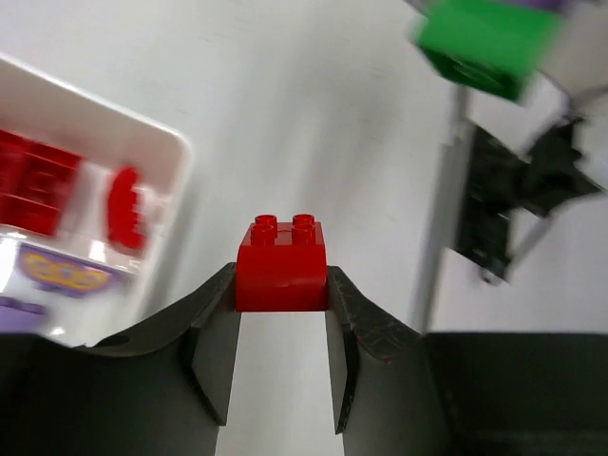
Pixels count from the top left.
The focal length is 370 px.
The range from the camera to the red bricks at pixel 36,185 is 0.244 meters.
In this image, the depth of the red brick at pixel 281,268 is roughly 0.130 meters.
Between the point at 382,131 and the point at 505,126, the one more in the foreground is the point at 382,131.
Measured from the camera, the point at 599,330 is 0.620 meters away.
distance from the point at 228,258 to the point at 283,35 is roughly 0.254 meters
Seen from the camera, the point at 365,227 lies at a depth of 0.418 meters.
